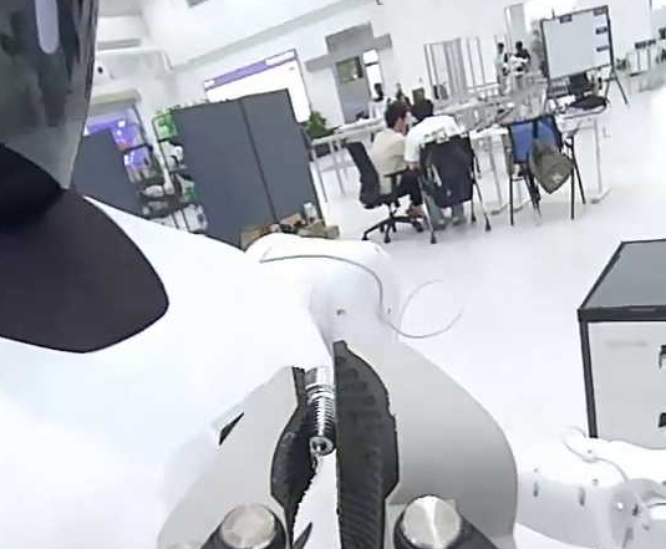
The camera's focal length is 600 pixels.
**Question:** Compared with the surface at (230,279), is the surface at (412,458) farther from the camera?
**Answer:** nope

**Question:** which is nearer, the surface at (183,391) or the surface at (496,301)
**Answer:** the surface at (183,391)

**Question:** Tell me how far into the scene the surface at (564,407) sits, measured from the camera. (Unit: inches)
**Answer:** 92.6 inches

